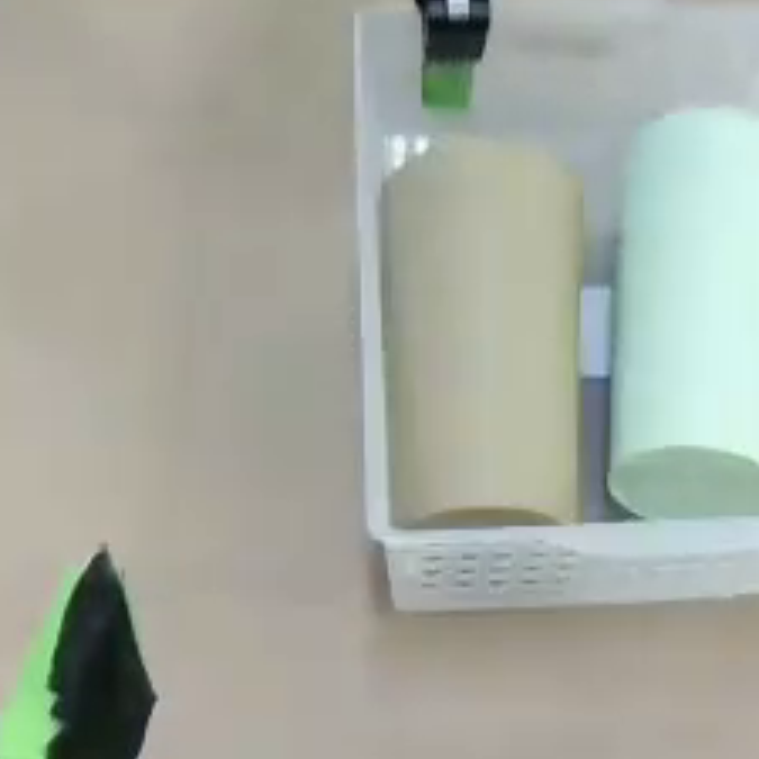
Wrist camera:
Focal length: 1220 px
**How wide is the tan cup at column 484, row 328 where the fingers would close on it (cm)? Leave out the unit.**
7.3

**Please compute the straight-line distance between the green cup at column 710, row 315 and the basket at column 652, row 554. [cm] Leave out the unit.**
9.6

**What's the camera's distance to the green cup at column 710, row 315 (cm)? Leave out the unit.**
44.7

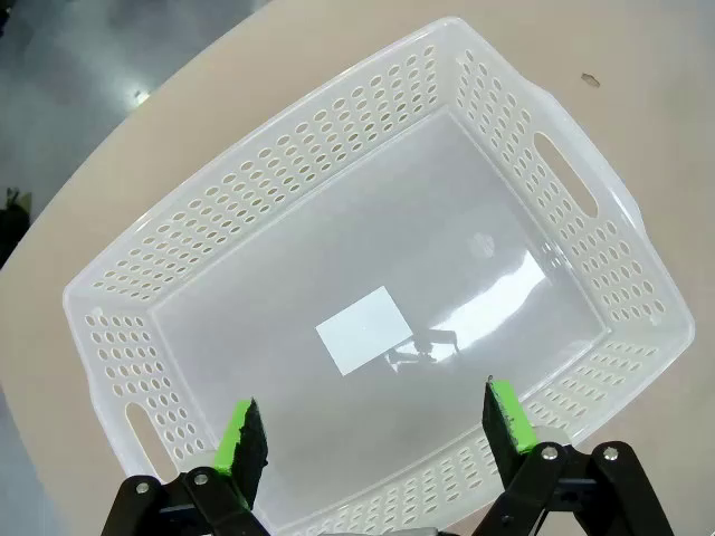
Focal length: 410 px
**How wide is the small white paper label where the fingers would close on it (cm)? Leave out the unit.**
3.5

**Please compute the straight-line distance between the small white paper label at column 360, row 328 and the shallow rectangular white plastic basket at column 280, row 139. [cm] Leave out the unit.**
12.0

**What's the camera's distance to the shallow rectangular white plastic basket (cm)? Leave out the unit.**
20.5

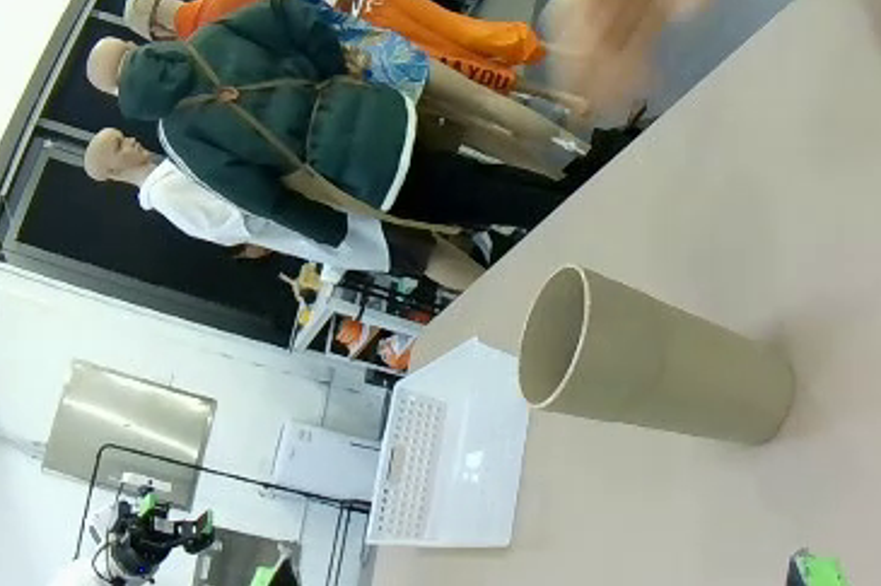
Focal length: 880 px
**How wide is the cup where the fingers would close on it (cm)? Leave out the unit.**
7.2

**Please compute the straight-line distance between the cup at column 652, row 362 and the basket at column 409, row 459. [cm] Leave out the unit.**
62.5

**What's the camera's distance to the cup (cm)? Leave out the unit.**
48.0

